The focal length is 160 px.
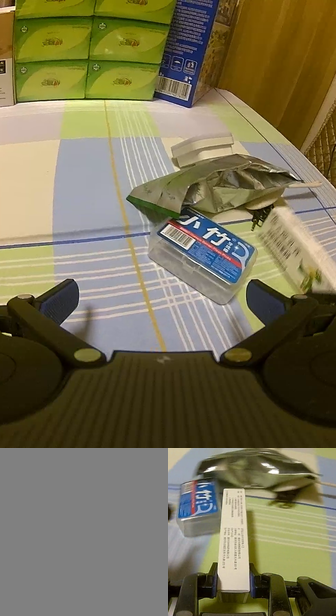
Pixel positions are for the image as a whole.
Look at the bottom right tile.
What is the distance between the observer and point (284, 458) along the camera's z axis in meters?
0.210

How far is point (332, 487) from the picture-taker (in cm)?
26.8

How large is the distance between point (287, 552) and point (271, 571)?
0.030 m

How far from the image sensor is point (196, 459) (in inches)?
12.37

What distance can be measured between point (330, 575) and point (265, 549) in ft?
0.276

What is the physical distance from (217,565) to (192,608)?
63 millimetres

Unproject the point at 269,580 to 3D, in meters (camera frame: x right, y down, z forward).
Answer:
(0.011, 0.029, 0.096)

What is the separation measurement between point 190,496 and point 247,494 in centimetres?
8.9

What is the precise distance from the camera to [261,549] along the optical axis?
0.636 ft

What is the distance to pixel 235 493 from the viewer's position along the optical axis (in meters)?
0.174

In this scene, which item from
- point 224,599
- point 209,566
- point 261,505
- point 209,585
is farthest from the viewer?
point 261,505

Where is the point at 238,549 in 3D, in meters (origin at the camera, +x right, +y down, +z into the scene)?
(-0.011, 0.014, 0.132)

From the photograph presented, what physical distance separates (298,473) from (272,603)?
0.186m

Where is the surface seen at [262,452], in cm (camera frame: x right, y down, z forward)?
(1.7, -10.7, 20.8)

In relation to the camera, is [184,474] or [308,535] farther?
[184,474]

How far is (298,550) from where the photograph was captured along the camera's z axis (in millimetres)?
194

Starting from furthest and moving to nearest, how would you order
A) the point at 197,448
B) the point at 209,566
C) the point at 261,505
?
1. the point at 197,448
2. the point at 261,505
3. the point at 209,566

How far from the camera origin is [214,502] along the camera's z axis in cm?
19.4

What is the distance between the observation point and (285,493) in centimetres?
24.2

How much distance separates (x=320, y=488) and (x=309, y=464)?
76mm

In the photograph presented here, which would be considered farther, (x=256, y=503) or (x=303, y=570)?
(x=256, y=503)

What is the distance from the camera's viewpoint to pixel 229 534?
141 millimetres

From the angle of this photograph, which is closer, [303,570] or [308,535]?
[303,570]
